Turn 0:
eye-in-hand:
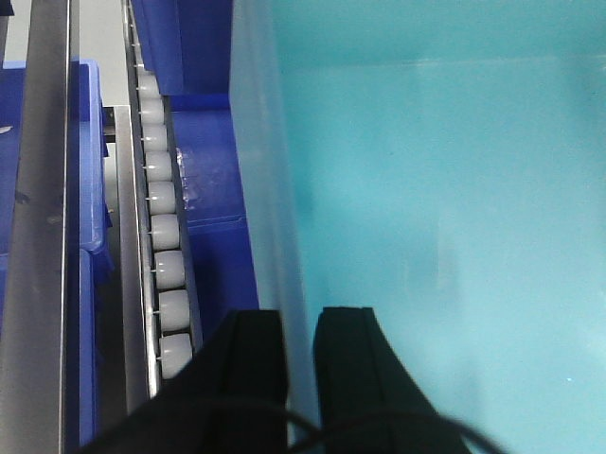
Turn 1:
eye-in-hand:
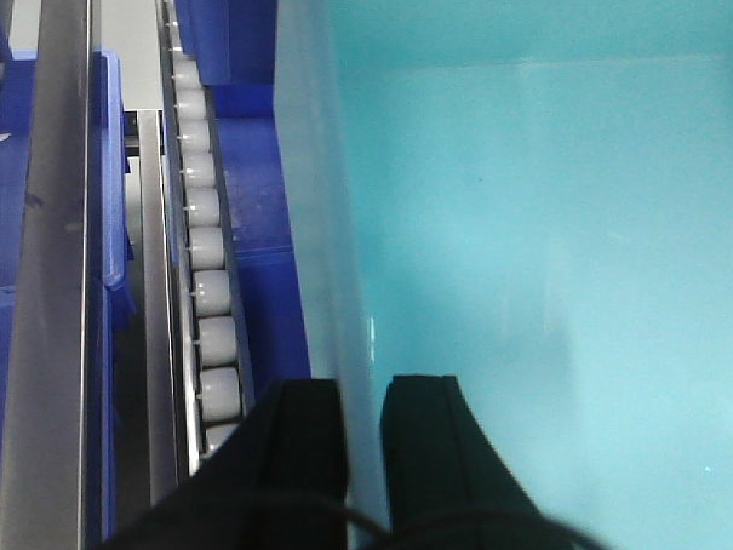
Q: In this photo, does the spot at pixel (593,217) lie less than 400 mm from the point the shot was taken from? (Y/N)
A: Y.
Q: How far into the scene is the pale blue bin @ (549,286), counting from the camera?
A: About 218 mm.
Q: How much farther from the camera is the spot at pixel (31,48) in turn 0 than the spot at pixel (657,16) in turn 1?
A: 230 mm.
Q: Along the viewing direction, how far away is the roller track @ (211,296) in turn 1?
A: About 397 mm.
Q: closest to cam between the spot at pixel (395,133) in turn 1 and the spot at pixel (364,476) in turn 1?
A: The spot at pixel (364,476) in turn 1.
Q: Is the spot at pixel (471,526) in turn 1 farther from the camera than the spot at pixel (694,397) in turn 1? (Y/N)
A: N.
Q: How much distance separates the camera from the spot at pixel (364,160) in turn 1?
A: About 233 mm.
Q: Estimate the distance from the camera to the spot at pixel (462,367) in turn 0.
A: About 206 mm.
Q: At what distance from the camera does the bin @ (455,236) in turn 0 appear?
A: About 209 mm.
